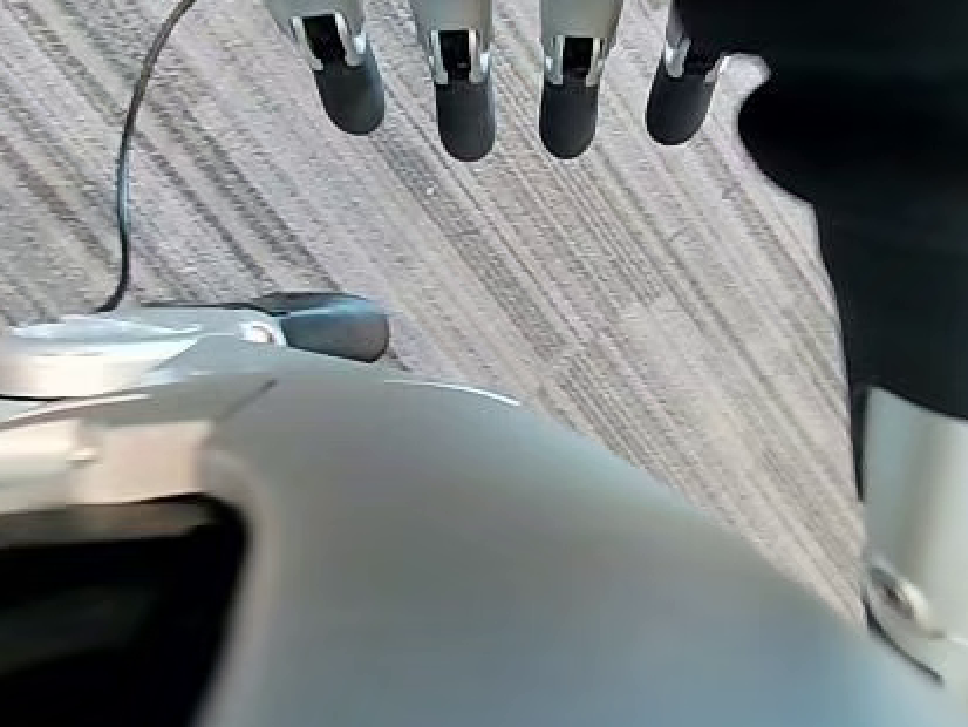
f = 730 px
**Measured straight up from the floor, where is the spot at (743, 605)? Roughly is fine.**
56 cm.

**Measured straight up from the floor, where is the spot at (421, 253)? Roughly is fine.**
0 cm.

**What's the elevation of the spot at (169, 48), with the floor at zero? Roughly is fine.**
0 cm.

